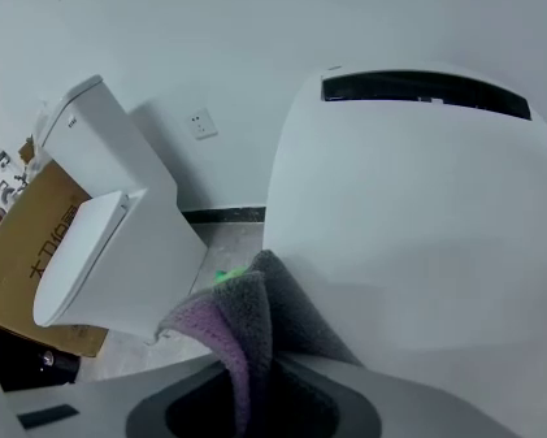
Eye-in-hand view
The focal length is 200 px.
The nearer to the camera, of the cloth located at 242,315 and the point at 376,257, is the cloth located at 242,315.
